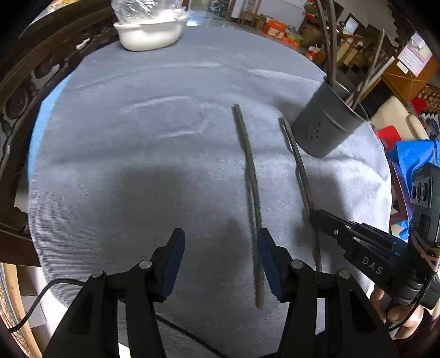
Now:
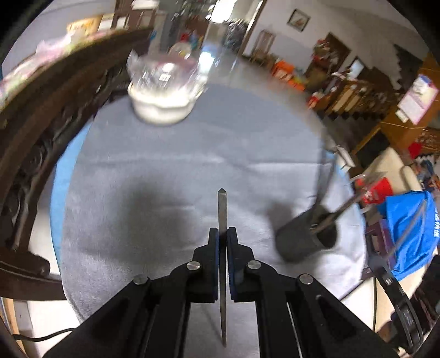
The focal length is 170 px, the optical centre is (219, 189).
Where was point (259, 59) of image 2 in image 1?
[248, 20]
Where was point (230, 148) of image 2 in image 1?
[225, 58]
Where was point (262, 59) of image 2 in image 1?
[252, 20]
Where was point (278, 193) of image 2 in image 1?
[286, 93]
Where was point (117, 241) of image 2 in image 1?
[94, 141]
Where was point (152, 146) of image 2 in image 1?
[141, 63]
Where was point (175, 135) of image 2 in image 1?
[165, 54]
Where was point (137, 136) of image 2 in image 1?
[125, 60]
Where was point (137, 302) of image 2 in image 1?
on the gripper
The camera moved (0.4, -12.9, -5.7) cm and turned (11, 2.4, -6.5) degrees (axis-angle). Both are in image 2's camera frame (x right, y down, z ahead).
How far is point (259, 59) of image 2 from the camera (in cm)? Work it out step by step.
In image 1: (248, 20)
Lens distortion: too large to triangulate
Depth by eye ≈ 322.5 cm
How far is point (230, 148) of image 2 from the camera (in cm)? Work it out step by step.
In image 1: (225, 58)
Lens distortion: too large to triangulate
Depth by eye ≈ 41.1 cm
